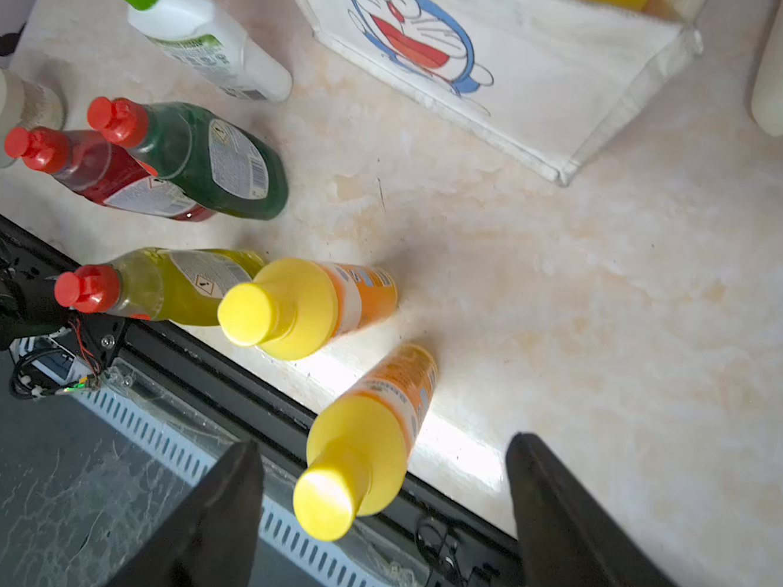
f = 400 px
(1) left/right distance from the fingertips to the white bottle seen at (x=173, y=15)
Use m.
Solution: 0.172 m to the left
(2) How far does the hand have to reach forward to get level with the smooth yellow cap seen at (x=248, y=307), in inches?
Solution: 3.4 in
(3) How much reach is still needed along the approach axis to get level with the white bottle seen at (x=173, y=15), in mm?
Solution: 294 mm
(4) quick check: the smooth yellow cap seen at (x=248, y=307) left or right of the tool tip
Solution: Left
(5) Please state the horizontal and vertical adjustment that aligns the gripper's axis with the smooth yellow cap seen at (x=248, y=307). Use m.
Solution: 0.065 m to the left, 0.021 m down
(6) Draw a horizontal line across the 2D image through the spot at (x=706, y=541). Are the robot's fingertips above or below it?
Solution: Above
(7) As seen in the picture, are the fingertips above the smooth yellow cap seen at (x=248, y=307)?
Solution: No
